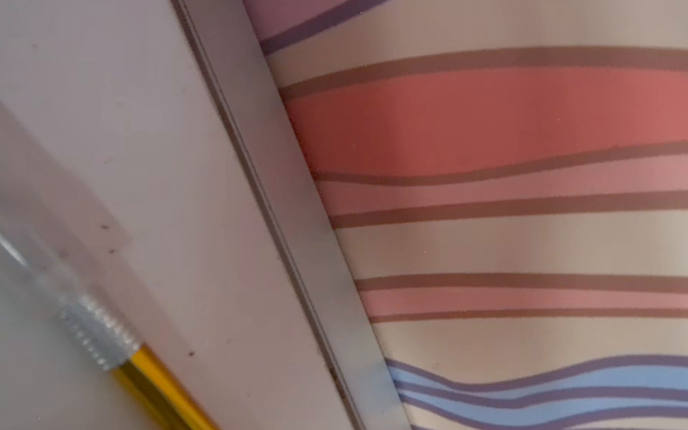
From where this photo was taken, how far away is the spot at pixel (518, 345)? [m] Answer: 0.140 m
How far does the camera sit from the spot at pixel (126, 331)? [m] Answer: 0.098 m
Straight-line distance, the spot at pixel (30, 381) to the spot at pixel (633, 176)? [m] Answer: 0.126 m
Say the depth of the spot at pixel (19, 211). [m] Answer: 0.092 m
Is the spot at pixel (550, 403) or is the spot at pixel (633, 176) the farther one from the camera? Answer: The spot at pixel (550, 403)
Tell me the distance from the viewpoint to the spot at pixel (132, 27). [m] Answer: 0.112 m
